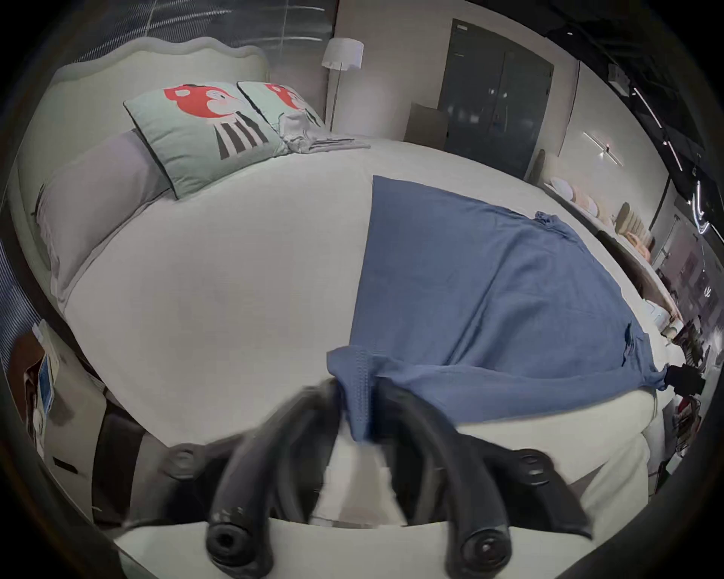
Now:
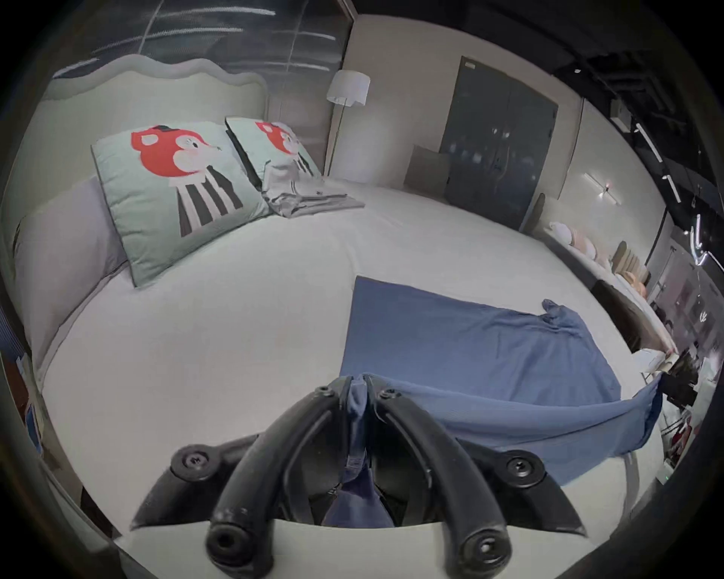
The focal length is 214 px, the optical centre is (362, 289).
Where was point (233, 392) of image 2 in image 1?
[284, 231]
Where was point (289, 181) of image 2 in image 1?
[301, 130]
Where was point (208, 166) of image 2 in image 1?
[237, 111]
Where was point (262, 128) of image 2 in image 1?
[271, 89]
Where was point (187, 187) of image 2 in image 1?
[222, 125]
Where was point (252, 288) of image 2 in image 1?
[289, 185]
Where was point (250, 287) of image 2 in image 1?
[287, 185]
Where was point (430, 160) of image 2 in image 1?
[428, 117]
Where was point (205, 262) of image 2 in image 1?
[242, 178]
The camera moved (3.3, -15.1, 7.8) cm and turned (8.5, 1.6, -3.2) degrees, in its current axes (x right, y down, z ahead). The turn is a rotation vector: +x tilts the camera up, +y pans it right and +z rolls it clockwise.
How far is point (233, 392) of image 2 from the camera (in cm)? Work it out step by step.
In image 1: (284, 231)
Lens distortion: too large to triangulate
Depth ~ 18.4 cm
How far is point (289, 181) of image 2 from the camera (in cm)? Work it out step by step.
In image 1: (301, 130)
Lens distortion: too large to triangulate
Depth ~ 66.4 cm
